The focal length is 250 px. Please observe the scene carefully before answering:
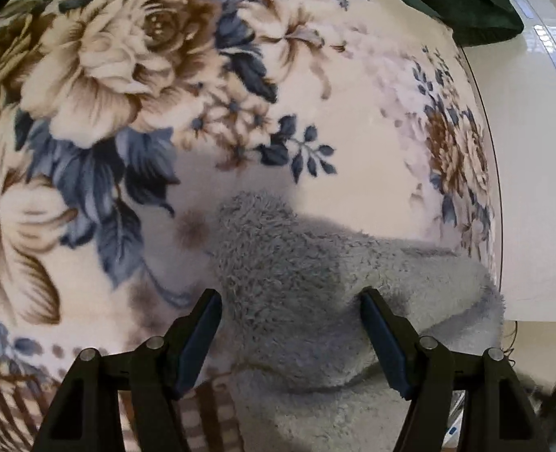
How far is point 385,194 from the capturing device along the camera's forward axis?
9.82 inches

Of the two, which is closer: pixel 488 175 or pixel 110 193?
pixel 110 193

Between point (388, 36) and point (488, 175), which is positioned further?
point (488, 175)

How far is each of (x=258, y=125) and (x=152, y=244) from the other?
12.1cm

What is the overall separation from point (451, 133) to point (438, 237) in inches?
8.22

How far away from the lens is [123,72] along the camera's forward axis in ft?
0.460

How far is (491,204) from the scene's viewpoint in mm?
443

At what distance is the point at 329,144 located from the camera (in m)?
0.219

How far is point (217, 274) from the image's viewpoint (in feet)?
0.564

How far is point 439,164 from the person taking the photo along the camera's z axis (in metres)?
0.313

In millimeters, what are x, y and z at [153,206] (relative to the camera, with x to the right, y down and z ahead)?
(-84, -13, 154)

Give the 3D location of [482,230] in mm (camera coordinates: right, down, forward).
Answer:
(423, 10, 391)

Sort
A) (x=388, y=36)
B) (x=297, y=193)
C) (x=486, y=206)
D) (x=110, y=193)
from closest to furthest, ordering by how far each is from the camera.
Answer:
(x=110, y=193) < (x=297, y=193) < (x=388, y=36) < (x=486, y=206)

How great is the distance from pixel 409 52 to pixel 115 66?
431 mm

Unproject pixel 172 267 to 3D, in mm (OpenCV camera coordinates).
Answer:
(-72, 28, 159)

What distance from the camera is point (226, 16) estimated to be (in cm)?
17.5

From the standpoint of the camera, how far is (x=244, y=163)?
7.22 inches

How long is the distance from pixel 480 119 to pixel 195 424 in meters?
0.809

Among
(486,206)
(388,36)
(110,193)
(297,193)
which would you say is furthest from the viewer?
(486,206)

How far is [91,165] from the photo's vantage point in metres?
0.134

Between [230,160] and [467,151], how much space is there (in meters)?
0.473

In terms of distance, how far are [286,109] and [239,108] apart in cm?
4.3

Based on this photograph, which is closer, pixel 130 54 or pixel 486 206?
pixel 130 54
